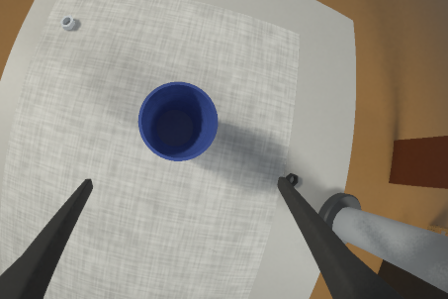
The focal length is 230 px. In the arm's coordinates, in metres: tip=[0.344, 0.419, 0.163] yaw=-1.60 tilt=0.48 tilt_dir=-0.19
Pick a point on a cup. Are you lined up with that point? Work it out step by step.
Cup: at (178, 121)
Going straight down, the gripper lands at: (173, 163)
Offset right in the image ≈ 0.006 m
Offset up in the image ≈ 0.052 m
Image right, in the arm's axes = (cos(yaw), sin(yaw)) = (cos(-1.60), sin(-1.60)) = (-0.029, -1.000)
Image up, in the arm's axes = (-sin(yaw), cos(yaw)) = (1.000, -0.029)
Move = offset right · image right + offset up · image up = 0.006 · (-0.029, -1.000) + 0.052 · (1.000, -0.029) = (0.052, -0.008) m
New position = tip + move = (0.344, 0.419) + (0.052, -0.008) = (0.396, 0.411) m
Distance to move = √(0.052² + (-0.008)²) = 0.053 m
Lined up (within 0.02 m)? 0.053 ≥ 0.02, so no
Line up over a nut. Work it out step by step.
Nut: at (295, 178)
Going straight down, the gripper lands at: (173, 163)
Offset right in the image ≈ 0.168 m
Offset up in the image ≈ -0.027 m
Image right, in the arm's axes = (cos(yaw), sin(yaw)) = (cos(-1.60), sin(-1.60)) = (-0.029, -1.000)
Image up, in the arm's axes = (-sin(yaw), cos(yaw)) = (1.000, -0.029)
Move = offset right · image right + offset up · image up = 0.168 · (-0.029, -1.000) + (-0.027) · (1.000, -0.029) = (-0.032, -0.167) m
New position = tip + move = (0.344, 0.419) + (-0.032, -0.167) = (0.312, 0.252) m
Distance to move = √((-0.032)² + (-0.167)²) = 0.170 m
Lined up to begin with (within 0.02 m)? 0.170 ≥ 0.02, so no
